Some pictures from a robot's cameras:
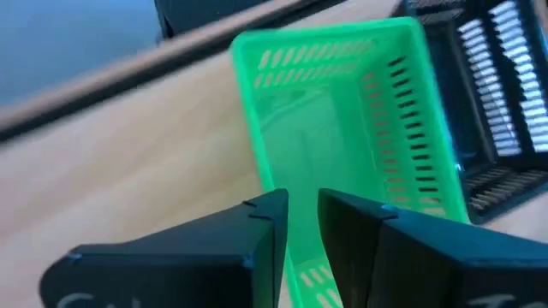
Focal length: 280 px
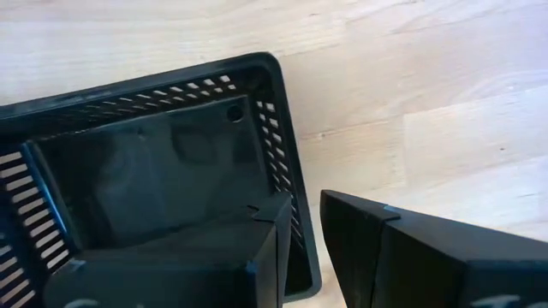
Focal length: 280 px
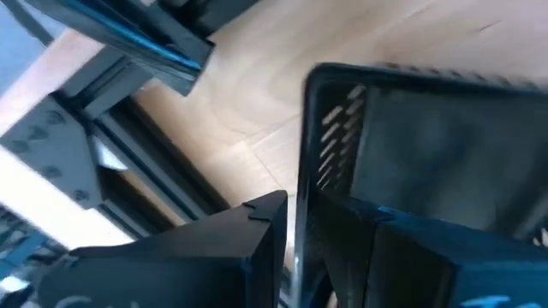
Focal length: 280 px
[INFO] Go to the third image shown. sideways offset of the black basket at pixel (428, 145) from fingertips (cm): right: 6.2
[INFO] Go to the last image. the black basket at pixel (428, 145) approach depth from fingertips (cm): 2.8
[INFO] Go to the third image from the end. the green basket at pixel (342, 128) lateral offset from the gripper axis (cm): right: 4.3
